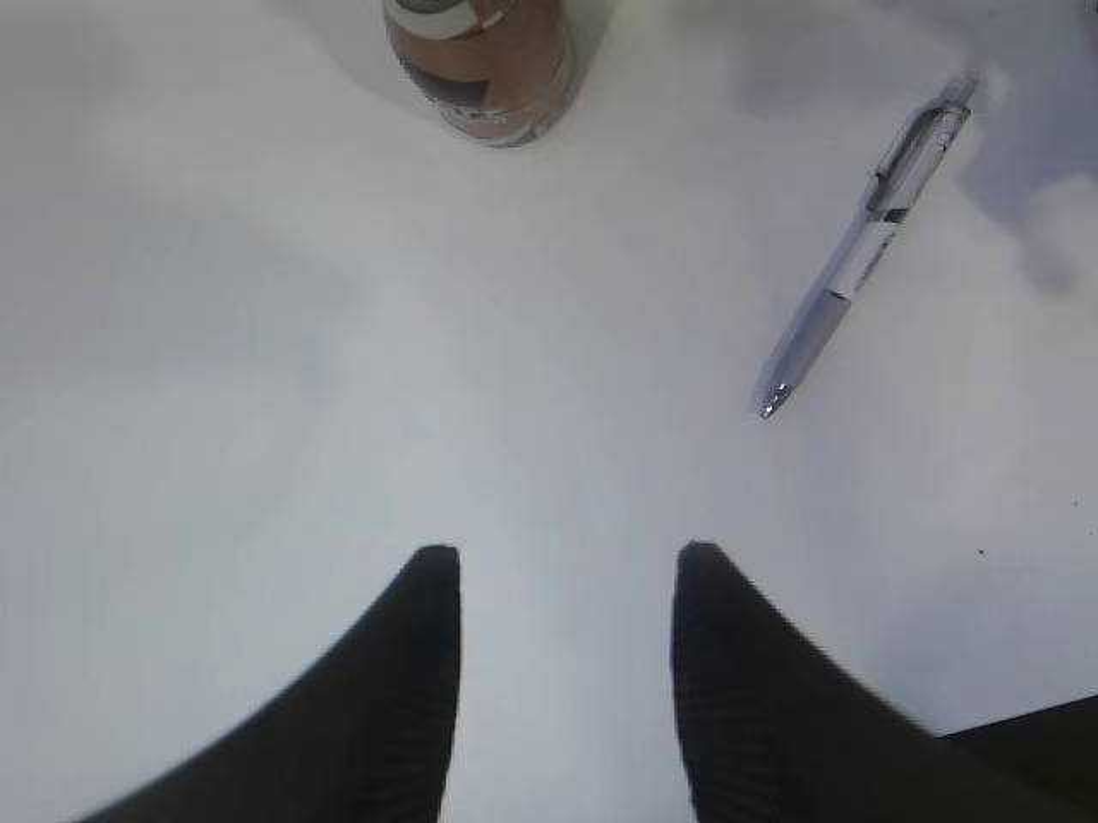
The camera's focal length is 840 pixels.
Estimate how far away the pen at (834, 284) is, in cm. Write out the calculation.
Real span ≈ 14.4 cm
Opposite edges: (762, 401), (962, 79)
Apparent span = √((962 − 762)² + (401 − 79)²) = 379 px
Distance = focal length × real span / apparent span = 840 × 14.4 / 379 = 31.9 cm
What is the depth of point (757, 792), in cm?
7.9
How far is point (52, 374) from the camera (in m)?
0.37
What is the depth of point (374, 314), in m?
0.35
